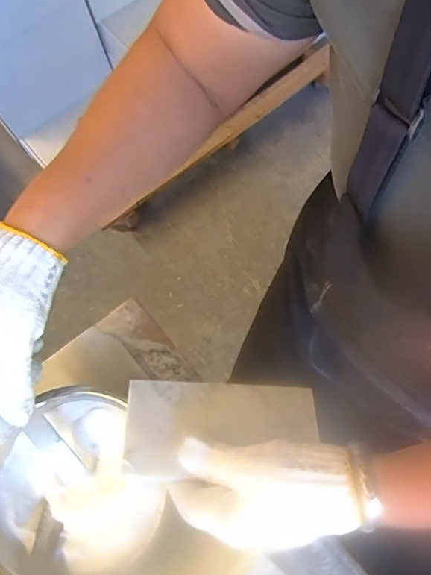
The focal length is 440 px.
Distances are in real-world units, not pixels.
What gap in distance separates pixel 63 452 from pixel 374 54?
344 millimetres

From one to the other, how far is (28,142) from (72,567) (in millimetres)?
1346

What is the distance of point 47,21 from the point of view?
4.192 ft

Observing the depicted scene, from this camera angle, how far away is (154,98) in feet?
1.18

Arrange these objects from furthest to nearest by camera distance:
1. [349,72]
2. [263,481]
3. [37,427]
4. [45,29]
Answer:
[45,29] > [37,427] > [263,481] > [349,72]

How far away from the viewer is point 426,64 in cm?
18.9

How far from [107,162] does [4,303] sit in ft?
0.42

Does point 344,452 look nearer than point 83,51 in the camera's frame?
Yes

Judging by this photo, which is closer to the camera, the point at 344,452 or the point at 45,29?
the point at 344,452

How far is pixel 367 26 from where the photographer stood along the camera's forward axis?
0.709 feet

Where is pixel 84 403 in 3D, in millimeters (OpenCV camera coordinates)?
(-105, 95, 361)

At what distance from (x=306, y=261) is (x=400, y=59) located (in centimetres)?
26.1

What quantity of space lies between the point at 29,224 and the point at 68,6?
1.23m

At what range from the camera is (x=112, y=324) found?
0.44m

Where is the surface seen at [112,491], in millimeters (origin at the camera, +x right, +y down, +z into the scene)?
(-79, 159, 336)

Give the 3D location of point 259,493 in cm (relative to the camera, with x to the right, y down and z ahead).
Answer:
(2.8, 13.0, 26.7)

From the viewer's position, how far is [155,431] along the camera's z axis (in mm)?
322

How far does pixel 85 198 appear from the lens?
33.6 centimetres

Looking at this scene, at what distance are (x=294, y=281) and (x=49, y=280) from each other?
272 millimetres

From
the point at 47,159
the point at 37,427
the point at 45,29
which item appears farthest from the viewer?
the point at 47,159

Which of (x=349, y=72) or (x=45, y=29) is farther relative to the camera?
(x=45, y=29)

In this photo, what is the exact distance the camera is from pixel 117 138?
35.5cm

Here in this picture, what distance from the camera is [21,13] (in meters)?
1.22
